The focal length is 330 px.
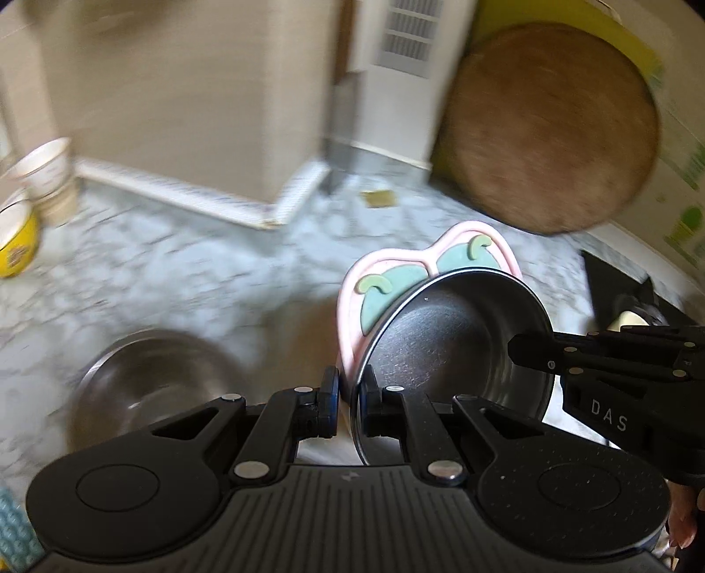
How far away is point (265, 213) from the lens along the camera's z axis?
361mm

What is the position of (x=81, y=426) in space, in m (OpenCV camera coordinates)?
(-0.229, 0.113, 0.196)

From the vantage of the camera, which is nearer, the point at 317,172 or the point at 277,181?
the point at 277,181

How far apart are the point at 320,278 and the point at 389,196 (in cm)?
19.1

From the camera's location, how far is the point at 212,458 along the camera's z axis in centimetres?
6.5

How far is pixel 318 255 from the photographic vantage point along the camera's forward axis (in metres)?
0.415

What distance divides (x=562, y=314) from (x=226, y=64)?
20.83 inches

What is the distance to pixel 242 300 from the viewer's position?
357mm

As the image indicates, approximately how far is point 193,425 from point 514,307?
0.527ft

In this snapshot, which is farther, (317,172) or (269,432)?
(317,172)

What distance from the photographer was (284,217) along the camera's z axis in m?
0.368

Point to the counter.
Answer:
(250,286)

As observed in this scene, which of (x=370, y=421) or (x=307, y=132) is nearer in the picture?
(x=370, y=421)

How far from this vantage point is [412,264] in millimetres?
156

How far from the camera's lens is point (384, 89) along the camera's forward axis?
0.423m

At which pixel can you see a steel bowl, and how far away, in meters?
(453, 335), 0.182 meters

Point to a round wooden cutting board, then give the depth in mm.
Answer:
(550, 132), 374 mm

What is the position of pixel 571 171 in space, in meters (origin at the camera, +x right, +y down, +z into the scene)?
(0.352, -0.194, 0.408)

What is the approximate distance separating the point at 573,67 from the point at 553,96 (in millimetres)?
58

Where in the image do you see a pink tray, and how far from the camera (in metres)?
[353, 304], 0.147 metres

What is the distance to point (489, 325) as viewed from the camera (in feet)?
0.583
